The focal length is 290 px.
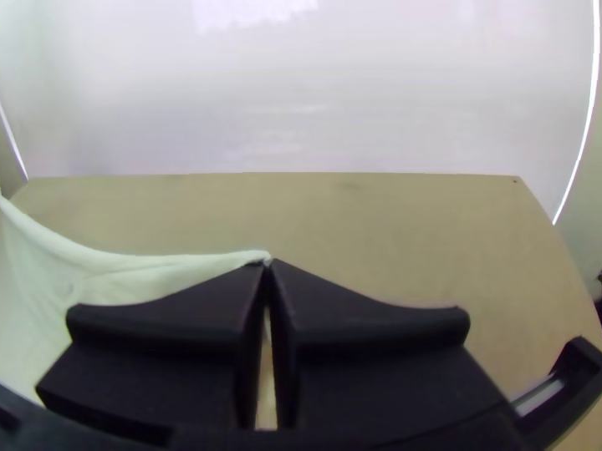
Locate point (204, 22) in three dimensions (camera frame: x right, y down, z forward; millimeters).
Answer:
(-166, -361, 397)

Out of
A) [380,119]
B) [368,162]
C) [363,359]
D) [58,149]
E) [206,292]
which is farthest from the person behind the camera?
[58,149]

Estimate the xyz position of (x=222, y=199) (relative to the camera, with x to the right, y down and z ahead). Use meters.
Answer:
(-0.117, -0.039, 0.421)

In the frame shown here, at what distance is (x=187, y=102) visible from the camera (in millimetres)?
505

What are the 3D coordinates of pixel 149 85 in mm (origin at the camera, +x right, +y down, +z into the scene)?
(-314, -289, 487)

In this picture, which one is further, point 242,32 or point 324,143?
point 324,143

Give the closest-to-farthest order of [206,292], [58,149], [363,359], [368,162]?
1. [363,359]
2. [206,292]
3. [368,162]
4. [58,149]

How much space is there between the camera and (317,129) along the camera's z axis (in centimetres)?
50.8

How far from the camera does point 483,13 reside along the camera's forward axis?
31.1 centimetres

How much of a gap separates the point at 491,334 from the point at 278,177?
14.67 inches

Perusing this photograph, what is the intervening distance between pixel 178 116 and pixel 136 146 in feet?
0.520

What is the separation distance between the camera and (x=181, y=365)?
0.039 m

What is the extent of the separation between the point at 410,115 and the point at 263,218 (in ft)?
1.043

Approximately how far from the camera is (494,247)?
0.295 meters

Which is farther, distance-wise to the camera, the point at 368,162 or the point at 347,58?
the point at 368,162

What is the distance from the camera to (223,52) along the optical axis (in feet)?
1.422

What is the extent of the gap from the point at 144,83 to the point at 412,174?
0.555 metres

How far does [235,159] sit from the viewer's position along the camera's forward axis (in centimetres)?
57.4

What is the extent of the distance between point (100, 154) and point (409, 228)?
0.754 metres

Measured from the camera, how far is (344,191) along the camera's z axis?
0.412 metres

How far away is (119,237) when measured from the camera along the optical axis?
0.366 metres

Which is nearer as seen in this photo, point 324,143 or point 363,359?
point 363,359

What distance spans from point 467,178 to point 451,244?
165mm
